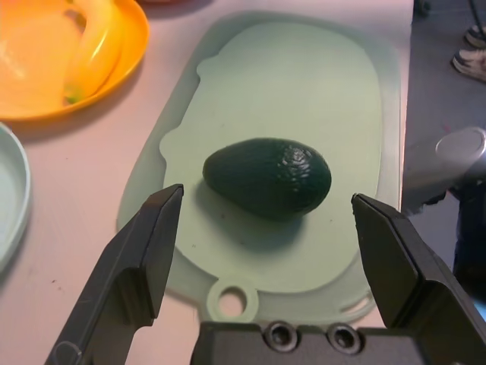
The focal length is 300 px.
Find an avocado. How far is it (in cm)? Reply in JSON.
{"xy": [277, 179], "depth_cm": 18.9}
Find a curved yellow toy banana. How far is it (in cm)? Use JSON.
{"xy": [95, 58], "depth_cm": 29.3}
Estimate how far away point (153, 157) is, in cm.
27.0
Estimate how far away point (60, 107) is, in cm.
29.0
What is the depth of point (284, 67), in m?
0.322
